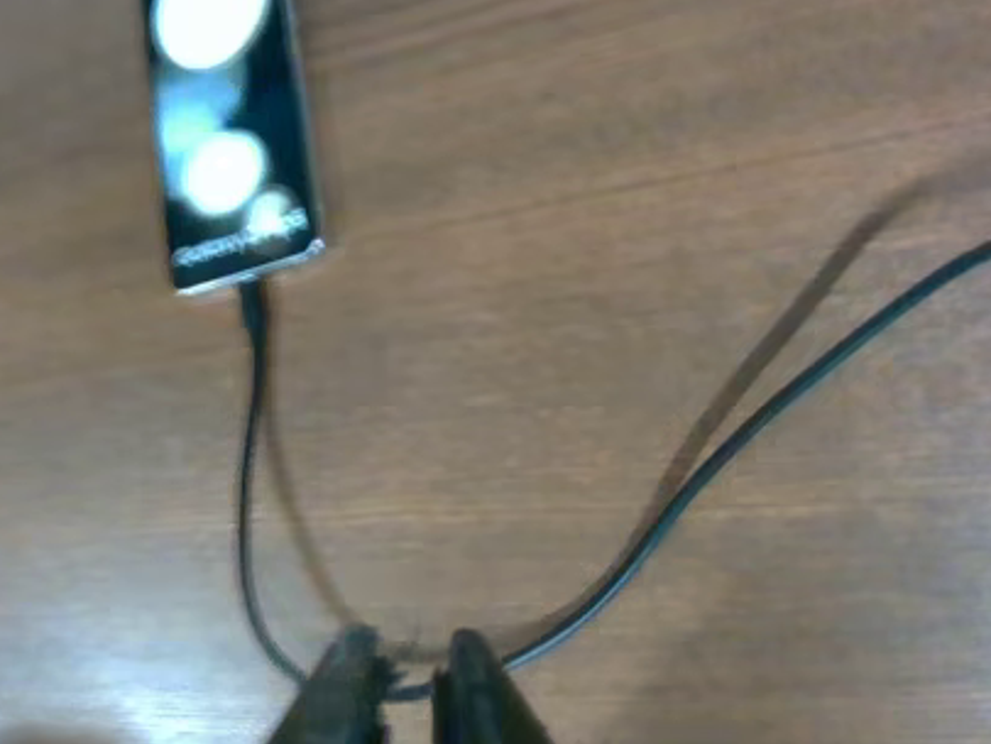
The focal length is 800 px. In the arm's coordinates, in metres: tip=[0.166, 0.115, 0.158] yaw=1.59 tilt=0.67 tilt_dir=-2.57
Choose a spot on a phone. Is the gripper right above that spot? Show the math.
Phone: at (231, 108)
Going straight down, the gripper lands at: (623, 548)
Offset right in the image ≈ -0.149 m
Offset up in the image ≈ 0.168 m
Image right, in the arm's axes = (cos(yaw), sin(yaw)) = (cos(1.59), sin(1.59)) = (-0.019, 1.000)
Image up, in the arm's axes = (-sin(yaw), cos(yaw)) = (-1.000, -0.019)
Move = offset right * image right + offset up * image up = -0.149 * (-0.019, 1.000) + 0.168 * (-1.000, -0.019) = (-0.165, -0.152) m
Goal = tip + move = (0.166, 0.115) + (-0.165, -0.152) = (0.001, -0.037) m
Distance to move = sqrt((-0.165)^2 + (-0.152)^2) = 0.224 m
Lined up (within 0.02 m)? 0.224 >= 0.02, so no
